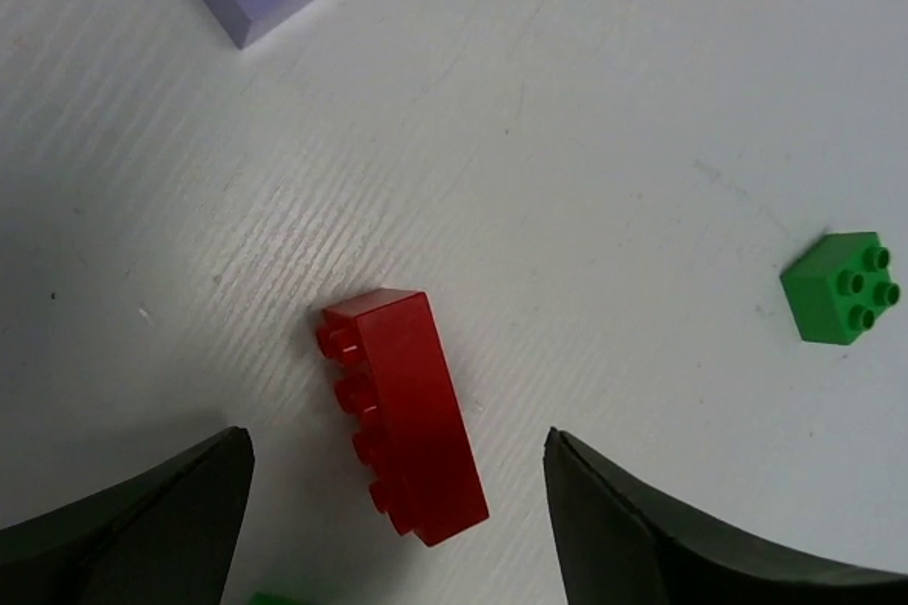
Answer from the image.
**Question:** Turn the picture a full 360 degrees. Is the green lego seen at (x=839, y=286) now to the left or right of the red lego seen at (x=381, y=335)?
[A] left [B] right
**Answer:** B

**Question:** If a depth cutoff kept only the closer of the red lego seen at (x=381, y=335) and the green lego seen at (x=839, y=286), would the red lego seen at (x=381, y=335) be kept?
[A] no [B] yes
**Answer:** B

**Question:** If this were one lens of a stereo pair, which would show the larger disparity between left and right images: the green lego seen at (x=839, y=286) or the red lego seen at (x=381, y=335)?
[A] the red lego [B] the green lego
**Answer:** A

